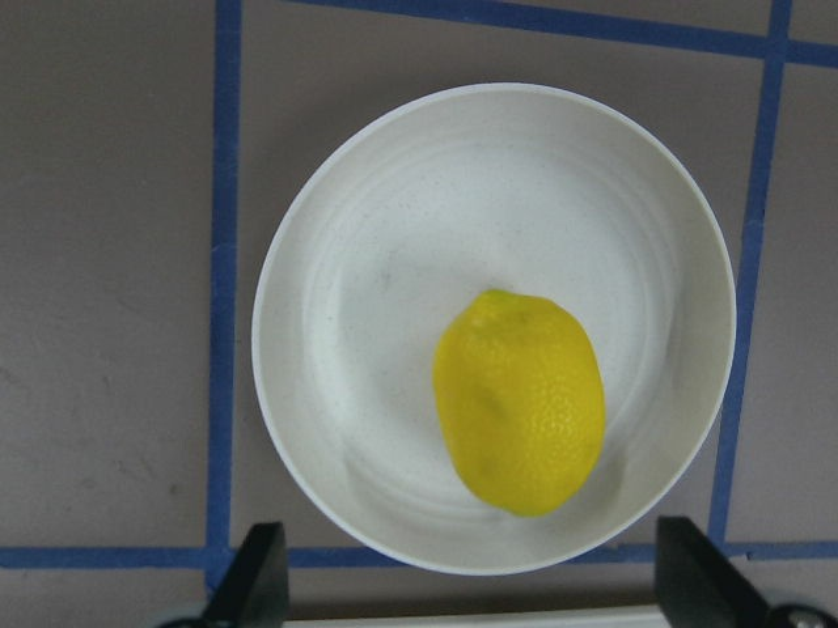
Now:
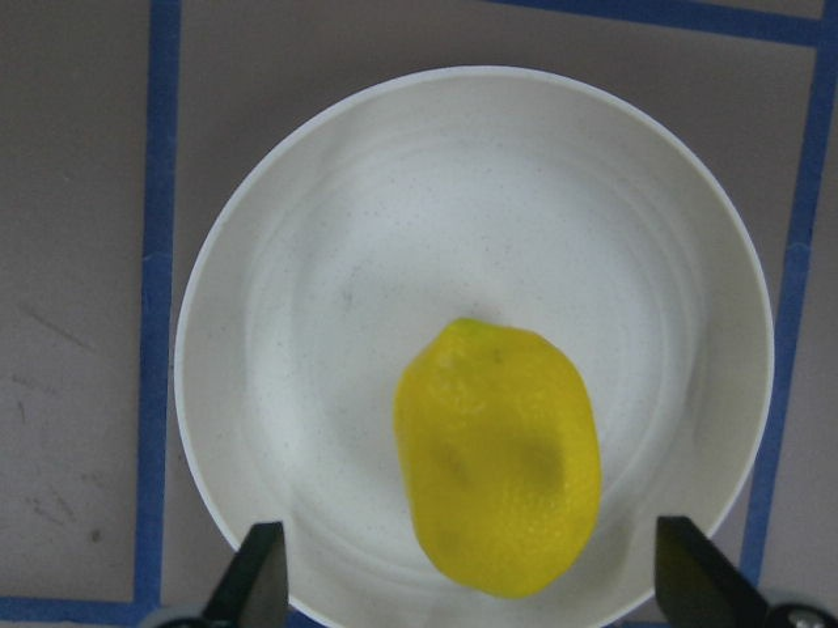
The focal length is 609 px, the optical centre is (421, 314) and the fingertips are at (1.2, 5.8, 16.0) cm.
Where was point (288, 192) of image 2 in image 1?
[339, 191]
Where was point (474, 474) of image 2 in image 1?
[509, 410]
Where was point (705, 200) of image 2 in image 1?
[679, 189]
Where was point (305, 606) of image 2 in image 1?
[361, 535]
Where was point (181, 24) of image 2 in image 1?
[241, 49]
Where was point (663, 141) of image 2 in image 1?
[646, 142]
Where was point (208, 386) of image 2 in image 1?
[276, 355]
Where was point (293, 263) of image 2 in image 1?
[341, 249]
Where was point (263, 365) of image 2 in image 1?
[317, 336]
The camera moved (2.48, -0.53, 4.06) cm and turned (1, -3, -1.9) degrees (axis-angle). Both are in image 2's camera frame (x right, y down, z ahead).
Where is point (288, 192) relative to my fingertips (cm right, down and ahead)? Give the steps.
Match in image 1: (339, 191)
Lens distortion: small
Corrected for the turn = (339, 191) rotated by (-1, 3, 1.9) degrees = (375, 201)
Parallax in x = 375 - 288 = 87 px
Pixels from centre = 375 - 421 = -46 px
Depth = (focal length * move right - pixels from centre * move ahead) / parallax = (609 * 2.48 - (-46) * 4.06) / 87 = (1510.32 - (-186.76)) / 87 = 1697.08 / 87 = 19.5 cm
Right of the camera = (x - centre x) * depth / focal length = (288 - 421) * 19.5 / 609 = -4.3 cm
Down from the camera = (y - centre y) * depth / focal length = (192 - 314) * 19.5 / 609 = -3.9 cm
From the fingertips = (right, down, depth) - fingertips = (-4.3, -3.9, 19.5) - (1.2, 5.8, 16.0) = (-5.5, -9.7, 3.5) cm
Between the fingers? no
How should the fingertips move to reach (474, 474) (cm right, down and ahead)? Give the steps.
Match in image 1: (509, 410)
Lens distortion: small
Corrected for the turn = (509, 410) rotated by (-1, 3, 1.9) degrees = (539, 425)
Parallax in x = 539 - 474 = 65 px
Pixels from centre = 539 - 421 = 118 px
Depth = (focal length * move right - pixels from centre * move ahead) / parallax = (609 * 2.48 - 118 * 4.06) / 65 = (1510.32 - 479.08) / 65 = 1031.24 / 65 = 15.9 cm
Right of the camera = (x - centre x) * depth / focal length = (474 - 421) * 15.9 / 609 = 1.4 cm
Down from the camera = (y - centre y) * depth / focal length = (474 - 314) * 15.9 / 609 = 4.2 cm
From the fingertips = (right, down, depth) - fingertips = (1.4, 4.2, 15.9) - (1.2, 5.8, 16.0) = (0.2, -1.6, -0.1) cm
Between the fingers? maybe
